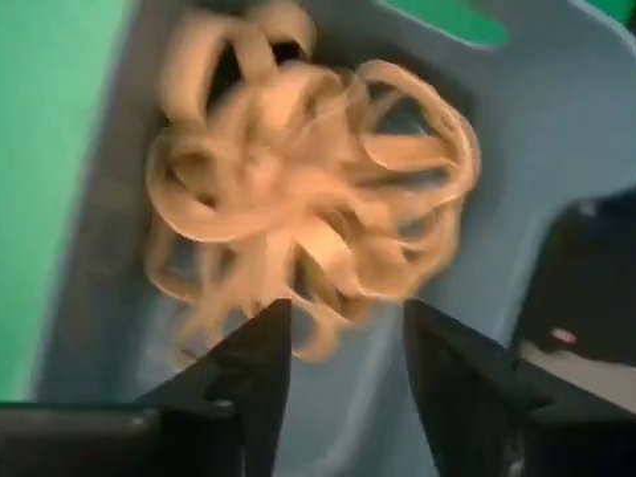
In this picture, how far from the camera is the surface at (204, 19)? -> 6.2 inches
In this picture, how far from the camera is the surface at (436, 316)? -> 3.6 inches
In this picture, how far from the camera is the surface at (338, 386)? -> 10.7 inches
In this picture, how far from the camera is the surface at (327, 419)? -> 10.8 inches
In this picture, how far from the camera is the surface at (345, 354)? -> 10.6 inches
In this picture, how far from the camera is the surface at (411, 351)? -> 3.7 inches
